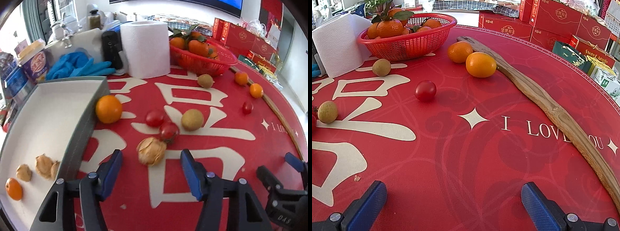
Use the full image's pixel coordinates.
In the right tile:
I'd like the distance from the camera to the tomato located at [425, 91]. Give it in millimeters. ~158 millimeters
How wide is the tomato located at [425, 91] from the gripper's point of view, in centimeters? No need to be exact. ~2 centimeters
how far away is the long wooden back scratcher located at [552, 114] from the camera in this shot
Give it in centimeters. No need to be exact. ~15 centimeters
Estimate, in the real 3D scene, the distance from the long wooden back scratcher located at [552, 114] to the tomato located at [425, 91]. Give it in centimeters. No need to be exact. ~14 centimeters
